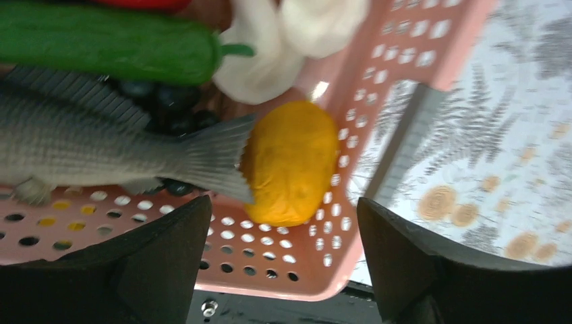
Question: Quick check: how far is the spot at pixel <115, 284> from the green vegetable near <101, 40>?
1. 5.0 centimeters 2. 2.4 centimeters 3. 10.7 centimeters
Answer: 3

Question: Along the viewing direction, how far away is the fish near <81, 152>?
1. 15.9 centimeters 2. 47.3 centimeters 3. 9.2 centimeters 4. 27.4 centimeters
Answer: 1

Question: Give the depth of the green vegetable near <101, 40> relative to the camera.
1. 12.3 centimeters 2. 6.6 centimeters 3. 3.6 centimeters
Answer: 1

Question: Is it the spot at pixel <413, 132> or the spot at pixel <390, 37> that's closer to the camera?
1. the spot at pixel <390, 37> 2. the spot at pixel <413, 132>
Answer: 2

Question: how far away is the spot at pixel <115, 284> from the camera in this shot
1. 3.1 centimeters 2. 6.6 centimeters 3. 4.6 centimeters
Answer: 2

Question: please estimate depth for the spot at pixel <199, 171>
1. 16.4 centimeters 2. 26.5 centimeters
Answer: 1

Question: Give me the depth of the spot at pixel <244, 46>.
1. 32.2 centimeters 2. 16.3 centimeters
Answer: 2

